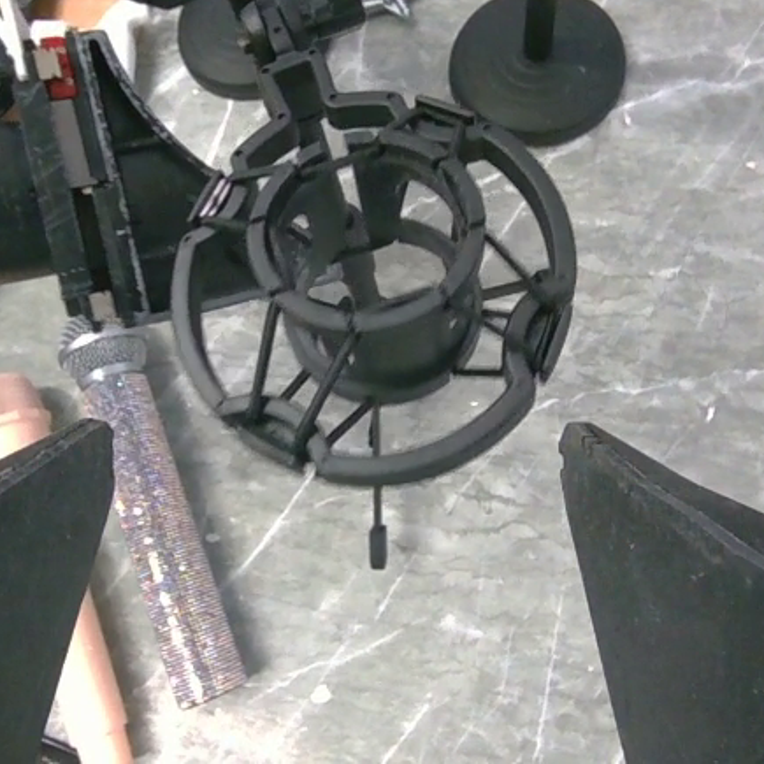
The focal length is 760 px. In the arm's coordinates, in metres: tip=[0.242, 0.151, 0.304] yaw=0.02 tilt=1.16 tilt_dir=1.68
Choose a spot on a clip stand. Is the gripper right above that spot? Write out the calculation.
Clip stand: at (541, 86)
Spot straight below the gripper: (449, 515)
Offset right in the picture ≈ 0.065 m
Offset up in the picture ≈ 0.254 m
Picture right, in the arm's axes = (cos(yaw), sin(yaw)) = (cos(0.02), sin(0.02)) = (1.000, 0.020)
Picture up, in the arm's axes = (-sin(yaw), cos(yaw)) = (-0.020, 1.000)
Move = offset right × picture right + offset up × picture up = 0.065 × (1.000, 0.020) + 0.254 × (-0.020, 1.000) = (0.060, 0.255) m
Target = tip + move = (0.242, 0.151) + (0.060, 0.255) = (0.302, 0.406) m
Distance to move = √(0.060² + 0.255²) = 0.262 m
Lined up (within 0.02 m)? 0.262 ≥ 0.02, so no
